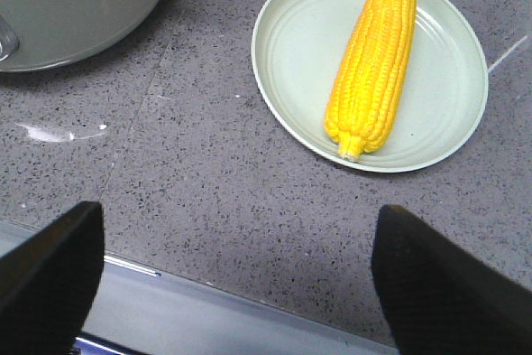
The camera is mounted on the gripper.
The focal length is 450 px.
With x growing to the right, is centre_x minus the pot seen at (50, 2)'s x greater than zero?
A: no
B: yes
B: yes
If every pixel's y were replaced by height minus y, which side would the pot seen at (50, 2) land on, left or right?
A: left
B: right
A: left
